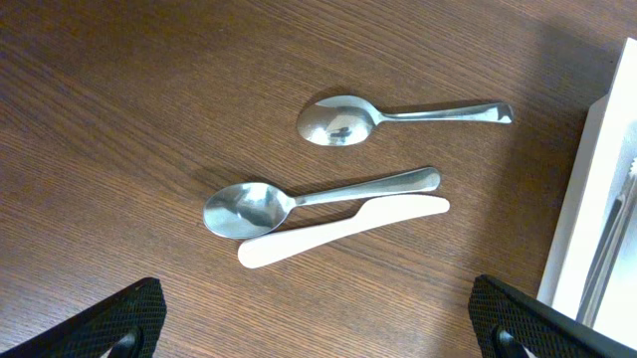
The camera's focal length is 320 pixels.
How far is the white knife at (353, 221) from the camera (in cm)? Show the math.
True span: about 16.9 cm
Edges: (238, 256), (437, 197)
Span in pixels = sqrt((437 - 238)^2 + (256 - 197)^2) = 208 px
Distance from the camera = focal length * true span / span in pixels = 320 * 16.9 / 208 = 26.0 cm
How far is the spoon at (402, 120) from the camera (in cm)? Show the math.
True span: about 19.0 cm
Edges: (298, 120), (511, 120)
Span in pixels = 511 - 298 = 213 px
Distance from the camera = focal length * true span / span in pixels = 320 * 19.0 / 213 = 28.5 cm
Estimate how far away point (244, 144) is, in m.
0.265
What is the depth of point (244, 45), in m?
0.275
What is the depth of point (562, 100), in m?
0.295
